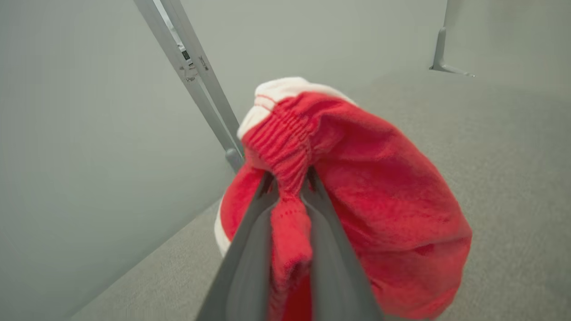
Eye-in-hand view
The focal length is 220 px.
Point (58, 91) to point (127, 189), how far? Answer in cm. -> Just about 25.3 cm.
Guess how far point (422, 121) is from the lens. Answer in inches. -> 16.2 in.
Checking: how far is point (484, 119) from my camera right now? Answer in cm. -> Estimated at 38.0 cm.
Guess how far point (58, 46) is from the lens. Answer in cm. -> The depth is 35.7 cm.
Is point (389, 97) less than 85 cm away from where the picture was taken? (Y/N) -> Y
